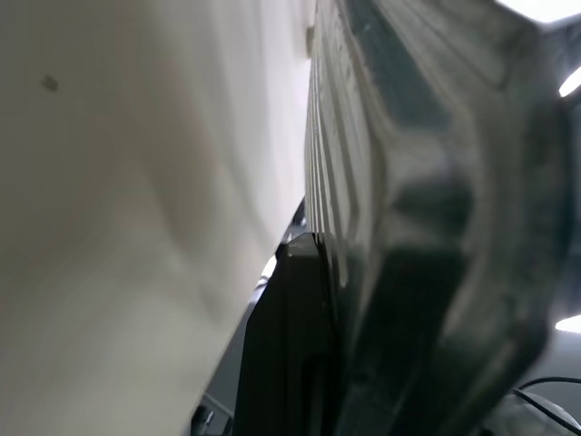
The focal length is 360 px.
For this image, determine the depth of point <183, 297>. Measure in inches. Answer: 6.0 inches
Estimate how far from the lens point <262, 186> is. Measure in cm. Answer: 22.3 centimetres
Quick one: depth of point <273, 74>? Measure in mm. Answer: 222 millimetres
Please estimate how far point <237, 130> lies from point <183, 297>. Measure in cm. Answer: 8.7 centimetres
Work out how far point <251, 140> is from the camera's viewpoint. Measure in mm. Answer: 201 millimetres
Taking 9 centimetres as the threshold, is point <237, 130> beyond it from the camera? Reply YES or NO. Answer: YES
